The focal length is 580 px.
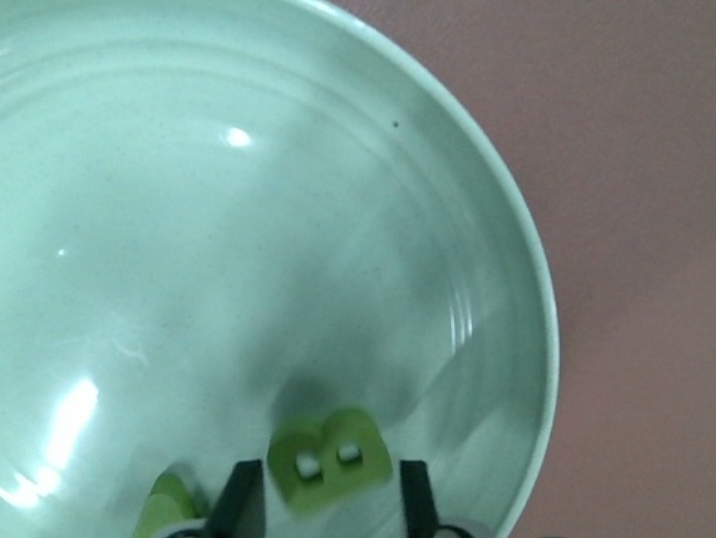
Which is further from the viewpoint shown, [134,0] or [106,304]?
[106,304]

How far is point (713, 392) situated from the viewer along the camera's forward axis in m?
0.182

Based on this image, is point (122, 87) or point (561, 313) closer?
point (122, 87)

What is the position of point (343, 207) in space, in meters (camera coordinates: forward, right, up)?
(0.156, -0.004, 0.016)

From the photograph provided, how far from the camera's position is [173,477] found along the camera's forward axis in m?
0.170

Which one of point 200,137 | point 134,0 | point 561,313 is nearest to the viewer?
point 134,0

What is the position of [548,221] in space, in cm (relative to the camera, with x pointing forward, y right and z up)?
(16.5, 5.5, 1.4)

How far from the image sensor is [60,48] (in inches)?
5.27

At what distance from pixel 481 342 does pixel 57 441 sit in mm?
125

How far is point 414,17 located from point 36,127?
0.100m

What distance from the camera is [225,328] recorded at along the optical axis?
0.162 meters

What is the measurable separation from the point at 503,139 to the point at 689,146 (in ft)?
0.181

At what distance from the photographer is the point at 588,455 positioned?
18.4cm

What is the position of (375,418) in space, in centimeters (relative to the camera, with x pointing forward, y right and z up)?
(17.0, 0.5, -4.4)

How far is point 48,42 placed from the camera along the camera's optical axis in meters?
0.132

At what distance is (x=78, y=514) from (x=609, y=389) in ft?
0.546

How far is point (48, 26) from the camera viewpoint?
128 mm

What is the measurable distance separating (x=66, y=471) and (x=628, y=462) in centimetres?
17.5

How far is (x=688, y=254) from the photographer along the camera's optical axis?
17.1 centimetres

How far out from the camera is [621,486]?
0.187 metres

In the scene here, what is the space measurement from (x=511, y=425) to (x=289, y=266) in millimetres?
75

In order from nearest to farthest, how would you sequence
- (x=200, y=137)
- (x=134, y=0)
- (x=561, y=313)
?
1. (x=134, y=0)
2. (x=200, y=137)
3. (x=561, y=313)
